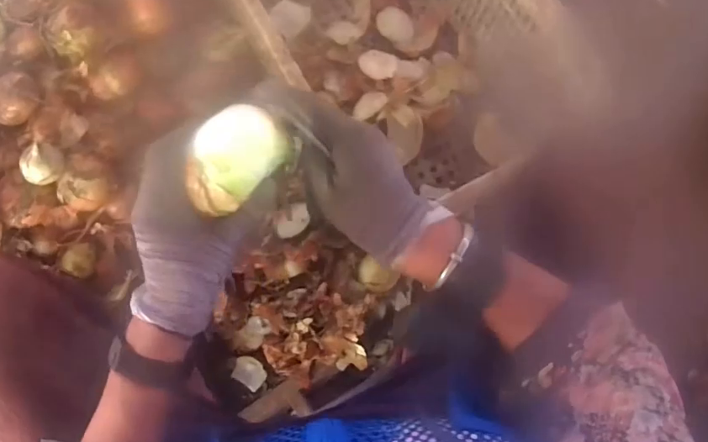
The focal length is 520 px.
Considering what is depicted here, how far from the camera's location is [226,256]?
13.07 inches

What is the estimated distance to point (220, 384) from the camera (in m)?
0.712

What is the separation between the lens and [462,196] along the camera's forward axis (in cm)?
53.4

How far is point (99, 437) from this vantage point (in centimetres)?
32.5

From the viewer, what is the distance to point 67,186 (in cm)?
64.8

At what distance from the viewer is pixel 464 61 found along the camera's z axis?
79.4 cm

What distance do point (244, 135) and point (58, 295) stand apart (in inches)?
9.58

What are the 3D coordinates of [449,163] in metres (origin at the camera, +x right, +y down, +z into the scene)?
(0.152, -0.085, 0.800)

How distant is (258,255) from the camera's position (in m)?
0.719

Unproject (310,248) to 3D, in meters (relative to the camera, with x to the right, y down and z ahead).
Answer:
(-0.061, 0.038, 0.733)

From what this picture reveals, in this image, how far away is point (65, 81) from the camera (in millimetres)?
658

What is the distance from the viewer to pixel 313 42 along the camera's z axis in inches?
30.93

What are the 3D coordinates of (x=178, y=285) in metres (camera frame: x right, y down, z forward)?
(-0.112, 0.044, 0.322)
